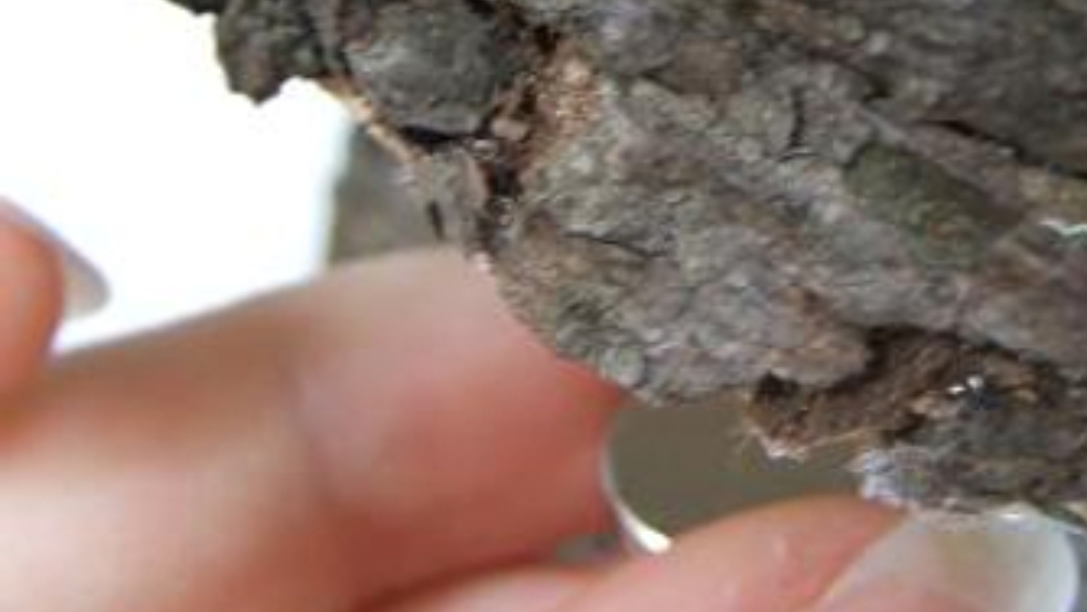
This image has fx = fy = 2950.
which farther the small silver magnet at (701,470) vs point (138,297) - Point (138,297)
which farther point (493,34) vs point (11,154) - Point (11,154)
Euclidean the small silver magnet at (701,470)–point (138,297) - 2 inches
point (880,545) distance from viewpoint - 4 inches
